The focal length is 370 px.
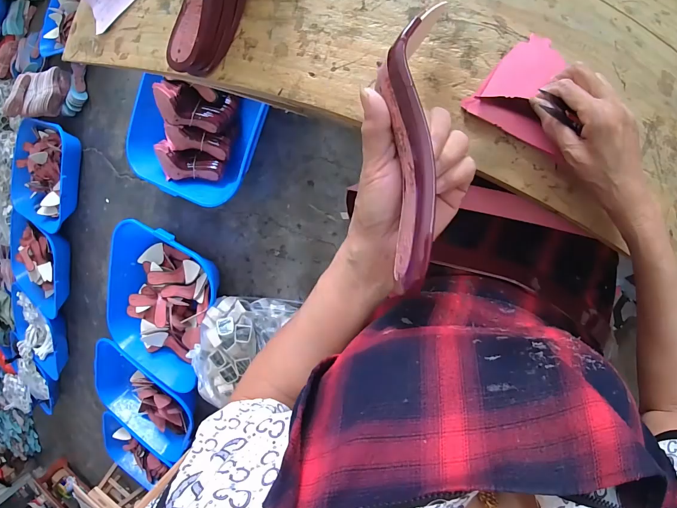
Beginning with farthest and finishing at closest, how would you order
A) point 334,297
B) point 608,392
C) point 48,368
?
1. point 48,368
2. point 334,297
3. point 608,392

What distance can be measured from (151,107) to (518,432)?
124.2cm

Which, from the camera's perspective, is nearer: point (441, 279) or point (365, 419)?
point (365, 419)

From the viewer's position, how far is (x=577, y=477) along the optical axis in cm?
11.8

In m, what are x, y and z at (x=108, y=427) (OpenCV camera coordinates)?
(-1.306, 0.949, 1.606)

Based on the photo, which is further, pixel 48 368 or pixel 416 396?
pixel 48 368

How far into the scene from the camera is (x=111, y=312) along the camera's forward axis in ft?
4.254

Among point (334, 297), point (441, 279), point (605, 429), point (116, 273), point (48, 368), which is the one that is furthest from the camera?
point (48, 368)

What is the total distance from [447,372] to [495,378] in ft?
0.091

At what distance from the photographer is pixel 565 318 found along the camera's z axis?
1.214 feet

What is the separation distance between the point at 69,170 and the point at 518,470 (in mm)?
1731

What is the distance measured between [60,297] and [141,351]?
2.048ft

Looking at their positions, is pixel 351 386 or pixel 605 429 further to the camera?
pixel 351 386

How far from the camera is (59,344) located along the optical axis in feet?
5.242

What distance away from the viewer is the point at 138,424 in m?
1.538

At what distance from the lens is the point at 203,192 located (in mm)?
1034

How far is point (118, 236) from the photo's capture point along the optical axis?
1.185 meters

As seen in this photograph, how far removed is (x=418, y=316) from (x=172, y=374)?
51.55 inches

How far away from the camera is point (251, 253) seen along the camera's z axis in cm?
120.0

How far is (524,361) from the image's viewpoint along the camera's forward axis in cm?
18.0

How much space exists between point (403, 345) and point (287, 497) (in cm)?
11.2

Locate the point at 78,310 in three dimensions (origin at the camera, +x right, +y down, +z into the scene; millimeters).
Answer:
(-1393, 269, 1593)

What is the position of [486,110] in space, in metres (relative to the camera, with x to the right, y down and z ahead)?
(0.128, -0.127, 0.285)
